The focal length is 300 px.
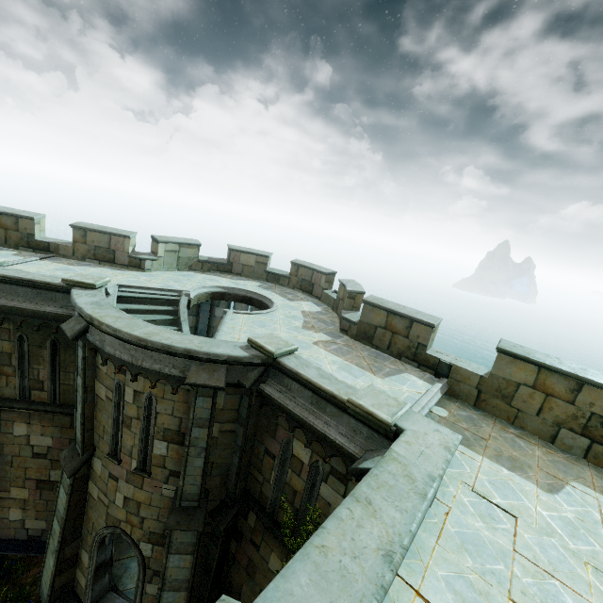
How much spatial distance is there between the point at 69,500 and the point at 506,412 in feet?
41.8

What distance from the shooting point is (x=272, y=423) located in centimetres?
800

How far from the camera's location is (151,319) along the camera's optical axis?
34.0 feet

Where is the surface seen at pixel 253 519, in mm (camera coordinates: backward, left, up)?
(-8656, 1366, -6262)

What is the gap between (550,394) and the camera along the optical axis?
712 centimetres

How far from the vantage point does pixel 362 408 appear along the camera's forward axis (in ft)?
19.3

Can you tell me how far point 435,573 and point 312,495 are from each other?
4424mm

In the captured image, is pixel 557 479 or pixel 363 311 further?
pixel 363 311

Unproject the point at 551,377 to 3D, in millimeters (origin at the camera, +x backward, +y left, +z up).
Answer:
(-7090, -5882, -1784)

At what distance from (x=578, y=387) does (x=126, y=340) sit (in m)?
10.5

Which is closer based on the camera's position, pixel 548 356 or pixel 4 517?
pixel 548 356

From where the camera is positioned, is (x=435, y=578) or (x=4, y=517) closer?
(x=435, y=578)

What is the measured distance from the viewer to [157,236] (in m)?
13.6

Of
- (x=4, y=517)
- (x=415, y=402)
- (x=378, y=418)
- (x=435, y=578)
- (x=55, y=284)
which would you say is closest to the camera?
(x=435, y=578)

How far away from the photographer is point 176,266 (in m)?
14.5

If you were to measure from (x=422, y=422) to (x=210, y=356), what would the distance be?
477 cm

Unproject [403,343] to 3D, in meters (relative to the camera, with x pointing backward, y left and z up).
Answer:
(-9.24, -3.13, -1.29)

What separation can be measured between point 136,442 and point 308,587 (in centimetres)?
728

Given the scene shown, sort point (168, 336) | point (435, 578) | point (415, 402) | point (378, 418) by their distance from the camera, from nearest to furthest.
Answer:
point (435, 578)
point (378, 418)
point (415, 402)
point (168, 336)

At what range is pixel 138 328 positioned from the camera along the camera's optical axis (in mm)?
7484

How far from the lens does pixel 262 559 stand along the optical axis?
842cm

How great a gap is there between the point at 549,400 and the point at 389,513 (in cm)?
586

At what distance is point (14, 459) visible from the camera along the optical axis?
35.3 ft
